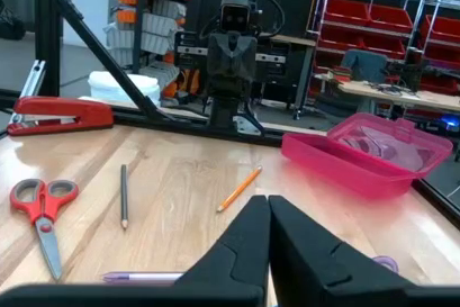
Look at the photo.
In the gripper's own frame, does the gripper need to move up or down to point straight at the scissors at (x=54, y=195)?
down

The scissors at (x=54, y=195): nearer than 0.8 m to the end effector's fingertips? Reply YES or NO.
YES

